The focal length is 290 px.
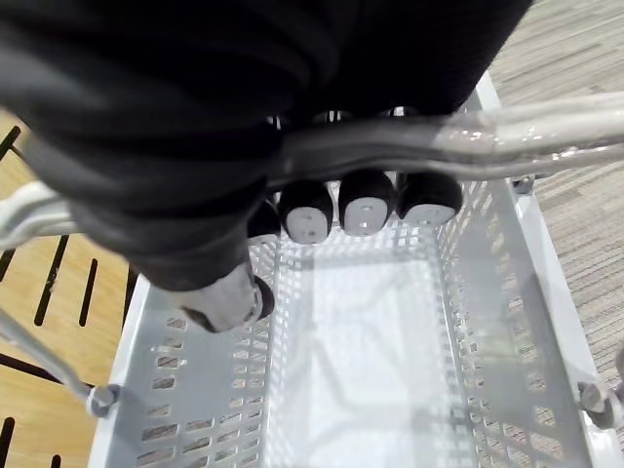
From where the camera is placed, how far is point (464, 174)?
0.269 feet

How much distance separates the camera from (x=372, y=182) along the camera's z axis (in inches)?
3.41

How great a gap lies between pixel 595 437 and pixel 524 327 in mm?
58

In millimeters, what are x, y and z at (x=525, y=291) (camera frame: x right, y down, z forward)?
(120, 25, 160)

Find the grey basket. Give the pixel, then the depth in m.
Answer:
(175,391), 0.204 m

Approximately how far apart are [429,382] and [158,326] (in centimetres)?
27.5

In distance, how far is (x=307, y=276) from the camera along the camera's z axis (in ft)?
1.273

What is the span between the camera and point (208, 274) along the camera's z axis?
0.074 meters

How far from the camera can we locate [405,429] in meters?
0.301

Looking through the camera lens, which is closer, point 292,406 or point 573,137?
point 573,137

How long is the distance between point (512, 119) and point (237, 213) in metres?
0.072

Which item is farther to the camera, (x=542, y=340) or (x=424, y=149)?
(x=542, y=340)

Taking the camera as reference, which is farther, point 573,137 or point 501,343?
point 501,343

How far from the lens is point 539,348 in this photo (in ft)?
0.491

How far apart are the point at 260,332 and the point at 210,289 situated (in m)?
0.272

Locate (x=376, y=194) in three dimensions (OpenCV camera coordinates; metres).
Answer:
(0.021, -0.015, 0.086)

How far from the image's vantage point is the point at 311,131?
0.078 m

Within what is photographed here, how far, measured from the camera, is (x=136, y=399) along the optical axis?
175 millimetres
